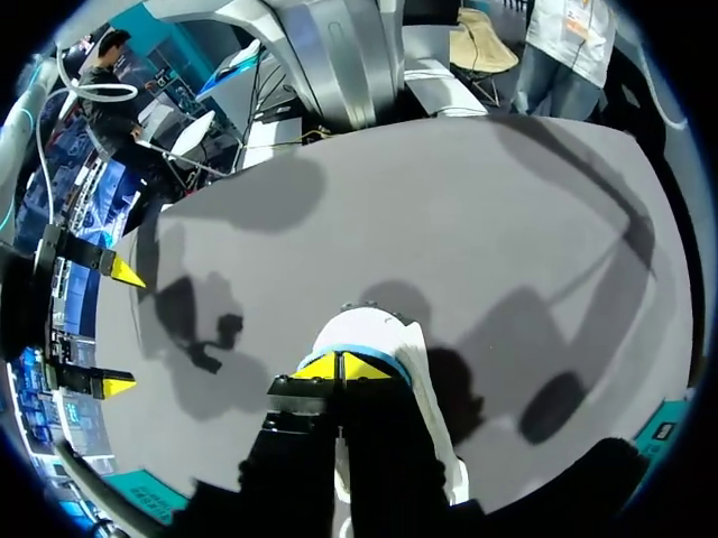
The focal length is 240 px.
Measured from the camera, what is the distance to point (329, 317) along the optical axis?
24.6 cm

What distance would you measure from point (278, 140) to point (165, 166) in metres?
1.431

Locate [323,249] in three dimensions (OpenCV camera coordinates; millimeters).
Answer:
(-33, -22, 272)

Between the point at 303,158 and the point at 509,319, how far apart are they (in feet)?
1.131

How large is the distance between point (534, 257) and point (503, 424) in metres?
0.188

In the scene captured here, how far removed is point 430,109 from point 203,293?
74.1 cm

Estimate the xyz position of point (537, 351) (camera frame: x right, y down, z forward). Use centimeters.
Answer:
(19.8, 8.8, 18.4)

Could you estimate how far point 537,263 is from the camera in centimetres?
20.9

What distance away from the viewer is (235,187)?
0.343 metres

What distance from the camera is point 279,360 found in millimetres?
243

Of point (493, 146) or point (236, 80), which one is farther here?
point (236, 80)

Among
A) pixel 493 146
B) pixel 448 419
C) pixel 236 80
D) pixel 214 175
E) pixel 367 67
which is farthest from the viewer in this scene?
pixel 214 175

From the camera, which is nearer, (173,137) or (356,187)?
(356,187)

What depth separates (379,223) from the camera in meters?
0.266

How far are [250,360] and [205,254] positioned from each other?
0.178 meters

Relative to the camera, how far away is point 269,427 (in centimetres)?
6.2

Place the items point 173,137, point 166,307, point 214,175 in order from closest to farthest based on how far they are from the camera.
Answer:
point 166,307 < point 214,175 < point 173,137

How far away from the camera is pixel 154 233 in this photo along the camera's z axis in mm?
374

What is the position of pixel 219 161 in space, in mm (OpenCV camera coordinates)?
(-1053, -847, 1538)

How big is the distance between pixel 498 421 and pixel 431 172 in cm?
30.3

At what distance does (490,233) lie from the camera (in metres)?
0.233

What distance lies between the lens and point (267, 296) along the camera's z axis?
270 millimetres
